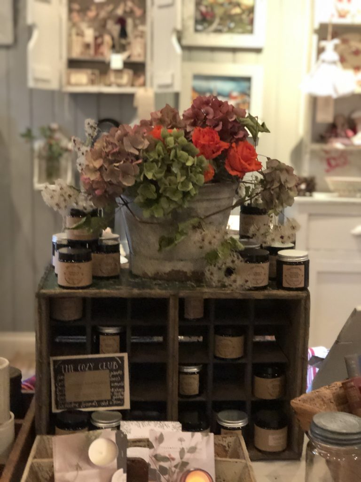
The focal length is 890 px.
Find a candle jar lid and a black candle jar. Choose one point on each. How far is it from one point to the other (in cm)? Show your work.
Candle jar lid: at (271, 420), depth ≈ 164.0 cm
Black candle jar: at (270, 430), depth ≈ 162.6 cm
Gap in the image plane ≈ 1.8 cm
Depth gap = 164.0 − 162.6 = 1.4 cm
Total distance = √(gap in the image plane² + depth gap²) = √(1.8² + 1.4²) = 2.3 cm
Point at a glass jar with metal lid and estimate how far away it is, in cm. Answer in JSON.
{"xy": [293, 269], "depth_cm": 159.0}
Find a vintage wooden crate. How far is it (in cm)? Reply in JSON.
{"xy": [176, 346], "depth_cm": 158.4}
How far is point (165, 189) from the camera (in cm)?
152.1
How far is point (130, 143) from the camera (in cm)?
150.3
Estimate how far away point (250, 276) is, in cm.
158.2
